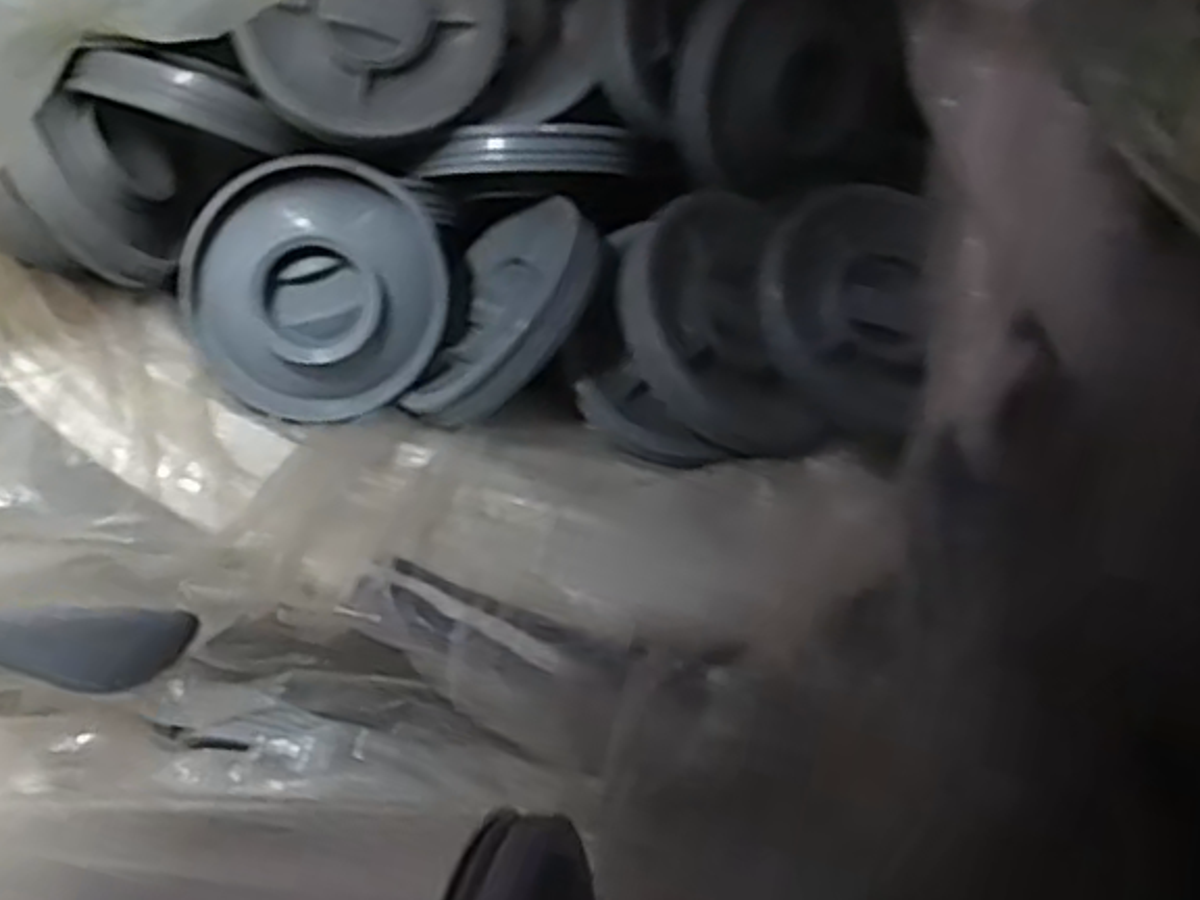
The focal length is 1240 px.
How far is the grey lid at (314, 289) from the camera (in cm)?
65.8
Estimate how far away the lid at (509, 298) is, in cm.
66.1
